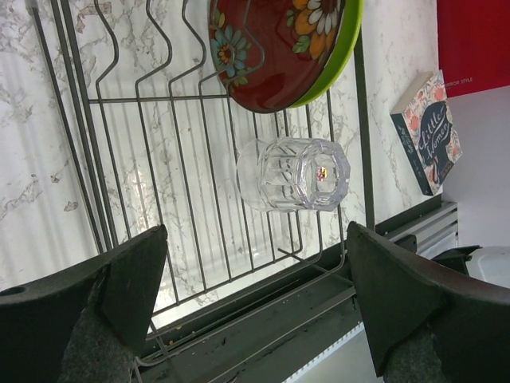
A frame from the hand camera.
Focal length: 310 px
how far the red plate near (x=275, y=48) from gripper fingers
Looks like 19.2 centimeters.
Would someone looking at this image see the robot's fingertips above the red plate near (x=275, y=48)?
No.
